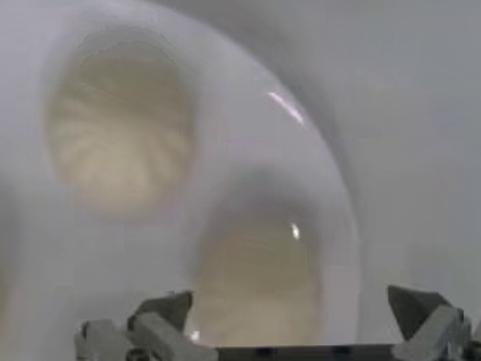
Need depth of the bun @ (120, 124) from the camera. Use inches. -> 11.7
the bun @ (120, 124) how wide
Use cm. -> 8.2
